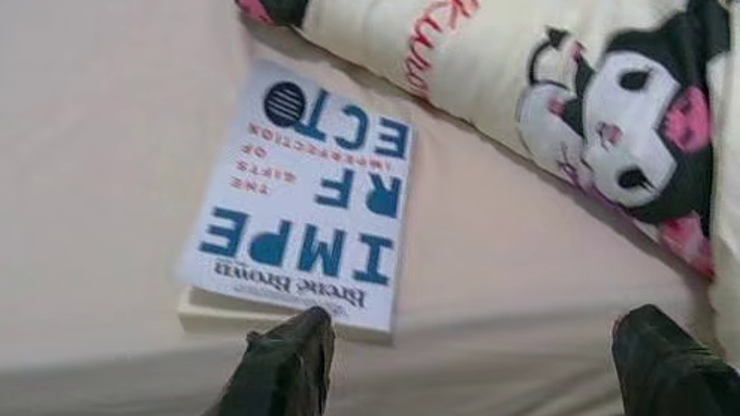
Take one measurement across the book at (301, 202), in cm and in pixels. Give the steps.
Actual size ≈ 14.3 cm
Edges: (207, 192), (402, 213)
Size in pixels = √((402 - 207)² + (213 - 192)²) = 196 px
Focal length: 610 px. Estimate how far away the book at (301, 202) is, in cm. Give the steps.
Distance from the camera = focal length × actual size / size in pixels = 610 × 14.3 / 196 = 44.5 cm
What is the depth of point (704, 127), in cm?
40.7
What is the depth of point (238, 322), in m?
0.419
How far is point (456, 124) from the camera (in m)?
0.533
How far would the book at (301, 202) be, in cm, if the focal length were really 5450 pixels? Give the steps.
Distance from the camera = focal length × actual size / size in pixels = 5450 × 14.3 / 196 = 397.6 cm
